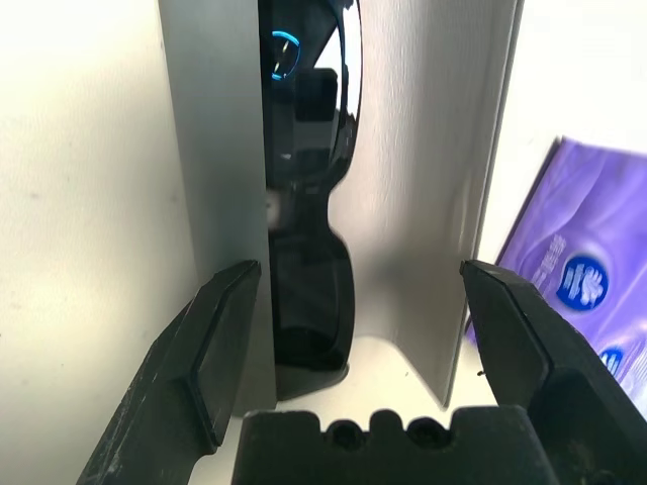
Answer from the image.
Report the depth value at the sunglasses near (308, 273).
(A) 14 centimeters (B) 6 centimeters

(A) 14 centimeters

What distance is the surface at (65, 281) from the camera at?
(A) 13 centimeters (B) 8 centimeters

(A) 13 centimeters

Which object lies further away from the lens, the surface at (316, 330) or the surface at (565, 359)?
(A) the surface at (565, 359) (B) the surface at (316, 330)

(B) the surface at (316, 330)

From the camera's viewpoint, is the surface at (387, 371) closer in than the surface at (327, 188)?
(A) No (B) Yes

(A) No

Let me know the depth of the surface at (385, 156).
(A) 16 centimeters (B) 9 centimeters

(A) 16 centimeters

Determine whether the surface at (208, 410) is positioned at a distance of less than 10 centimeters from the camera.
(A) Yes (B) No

(A) Yes

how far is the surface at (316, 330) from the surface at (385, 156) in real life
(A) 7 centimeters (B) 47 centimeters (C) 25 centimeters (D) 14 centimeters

(A) 7 centimeters

